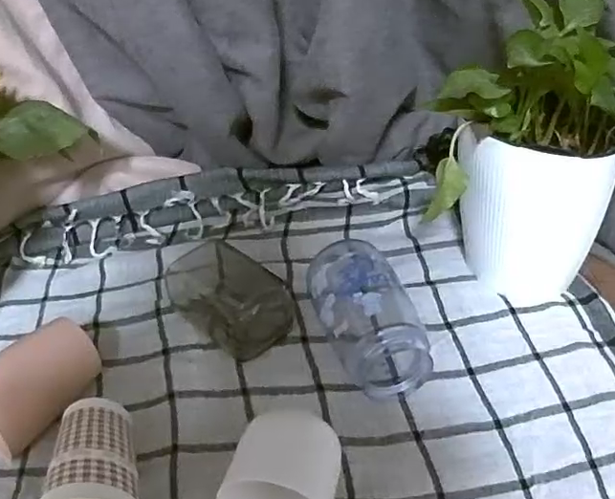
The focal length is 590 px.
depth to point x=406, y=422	41cm
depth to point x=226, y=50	54cm
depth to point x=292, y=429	34cm
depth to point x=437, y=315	50cm
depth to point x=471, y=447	39cm
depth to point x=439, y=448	39cm
